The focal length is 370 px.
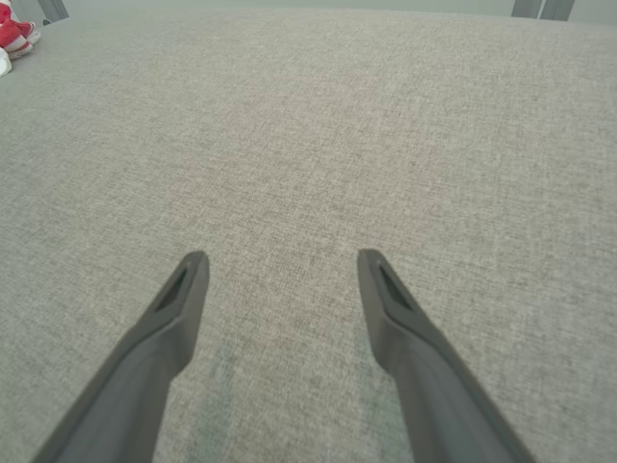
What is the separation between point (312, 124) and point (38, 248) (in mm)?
153

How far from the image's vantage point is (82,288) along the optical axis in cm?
15.1

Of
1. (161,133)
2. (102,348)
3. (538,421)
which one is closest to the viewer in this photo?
(538,421)

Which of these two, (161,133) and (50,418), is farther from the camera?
(161,133)

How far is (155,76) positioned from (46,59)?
0.505 ft

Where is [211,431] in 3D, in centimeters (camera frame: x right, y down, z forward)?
(-3.0, 6.3, 11.5)

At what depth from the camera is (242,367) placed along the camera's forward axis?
4.94 inches

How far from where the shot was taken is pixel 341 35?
28.9 centimetres

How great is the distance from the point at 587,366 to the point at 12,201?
0.866ft

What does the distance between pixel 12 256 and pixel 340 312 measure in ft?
0.521

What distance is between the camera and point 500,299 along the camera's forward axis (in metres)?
0.133

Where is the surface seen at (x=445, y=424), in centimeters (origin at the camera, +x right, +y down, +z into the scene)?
(2.4, 3.3, 6.7)

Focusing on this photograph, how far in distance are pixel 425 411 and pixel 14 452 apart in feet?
0.459

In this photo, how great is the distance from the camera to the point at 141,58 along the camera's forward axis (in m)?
0.291

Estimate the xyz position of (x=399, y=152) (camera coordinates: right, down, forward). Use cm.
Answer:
(4.3, -3.8, 18.5)

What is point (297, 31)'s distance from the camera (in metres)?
0.304

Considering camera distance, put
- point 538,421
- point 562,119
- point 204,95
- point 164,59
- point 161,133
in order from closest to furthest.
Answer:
point 538,421, point 562,119, point 161,133, point 204,95, point 164,59

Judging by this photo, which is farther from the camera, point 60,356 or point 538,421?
point 60,356

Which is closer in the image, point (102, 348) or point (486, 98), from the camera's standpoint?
point (102, 348)

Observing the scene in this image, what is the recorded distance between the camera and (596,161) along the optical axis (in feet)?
0.566

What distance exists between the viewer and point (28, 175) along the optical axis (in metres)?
0.203

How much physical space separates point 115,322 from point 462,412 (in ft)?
0.412

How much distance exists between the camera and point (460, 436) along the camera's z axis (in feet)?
0.213
